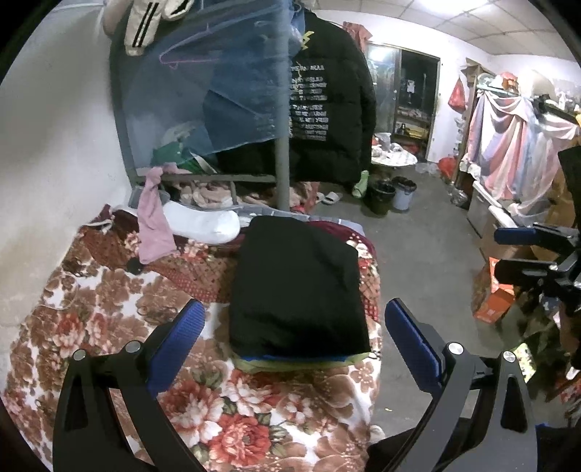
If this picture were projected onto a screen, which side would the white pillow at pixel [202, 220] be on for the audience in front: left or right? left
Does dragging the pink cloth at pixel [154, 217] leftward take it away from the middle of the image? yes
